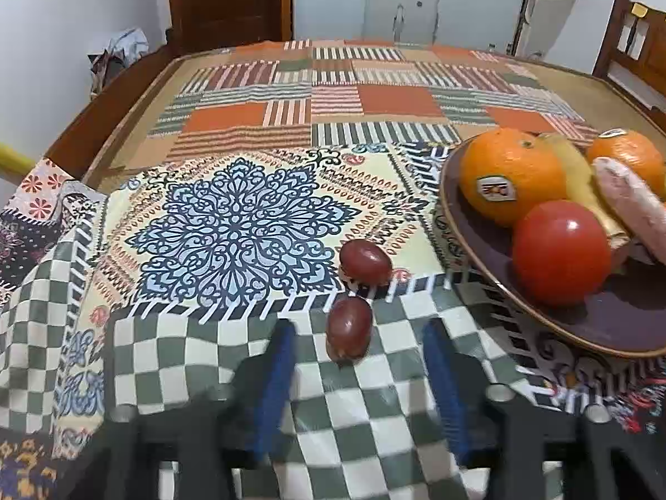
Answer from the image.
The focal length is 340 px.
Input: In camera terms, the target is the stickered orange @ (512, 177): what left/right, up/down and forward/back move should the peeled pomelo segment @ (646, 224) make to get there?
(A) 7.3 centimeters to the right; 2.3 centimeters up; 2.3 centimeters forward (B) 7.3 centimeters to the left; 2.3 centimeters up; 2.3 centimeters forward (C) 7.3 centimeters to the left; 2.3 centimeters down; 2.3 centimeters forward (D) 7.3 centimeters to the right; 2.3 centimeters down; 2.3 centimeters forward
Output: B
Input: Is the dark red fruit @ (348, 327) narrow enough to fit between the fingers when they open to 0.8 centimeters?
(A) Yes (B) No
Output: B
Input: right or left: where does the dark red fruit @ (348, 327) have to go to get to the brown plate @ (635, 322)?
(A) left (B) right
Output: B
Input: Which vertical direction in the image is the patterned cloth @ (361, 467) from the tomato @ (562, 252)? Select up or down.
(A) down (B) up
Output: A
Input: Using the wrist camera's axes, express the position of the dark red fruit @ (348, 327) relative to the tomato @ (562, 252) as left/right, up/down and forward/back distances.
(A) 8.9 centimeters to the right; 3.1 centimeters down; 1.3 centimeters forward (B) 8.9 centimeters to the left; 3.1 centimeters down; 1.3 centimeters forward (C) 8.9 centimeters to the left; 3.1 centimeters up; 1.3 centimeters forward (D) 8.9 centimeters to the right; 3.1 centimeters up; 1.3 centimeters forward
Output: B
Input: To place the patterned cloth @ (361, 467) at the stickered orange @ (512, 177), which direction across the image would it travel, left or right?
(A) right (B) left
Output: A
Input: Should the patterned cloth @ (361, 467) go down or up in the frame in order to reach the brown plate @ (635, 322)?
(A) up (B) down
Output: A
